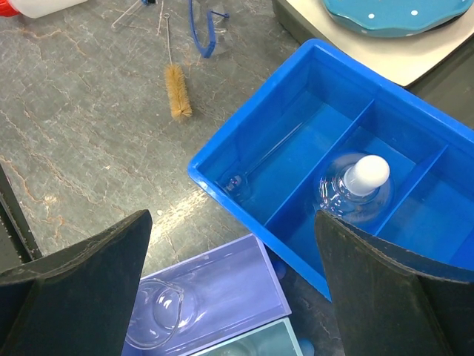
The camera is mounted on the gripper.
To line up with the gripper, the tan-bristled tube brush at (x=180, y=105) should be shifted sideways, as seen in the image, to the right.
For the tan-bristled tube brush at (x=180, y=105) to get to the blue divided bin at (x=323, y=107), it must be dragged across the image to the right.
